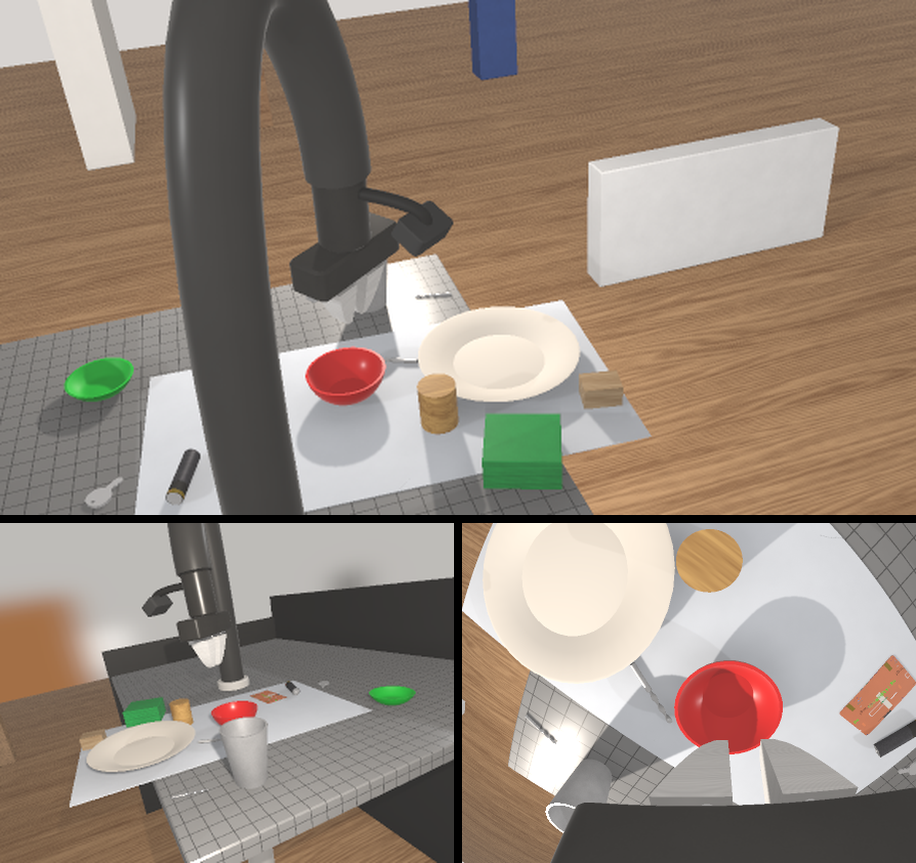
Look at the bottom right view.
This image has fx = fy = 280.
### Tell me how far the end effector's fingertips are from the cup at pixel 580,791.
209 mm

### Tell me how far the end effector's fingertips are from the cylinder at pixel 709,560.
119 mm

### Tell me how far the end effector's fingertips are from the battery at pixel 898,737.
235 mm

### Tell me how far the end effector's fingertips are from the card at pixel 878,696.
201 mm

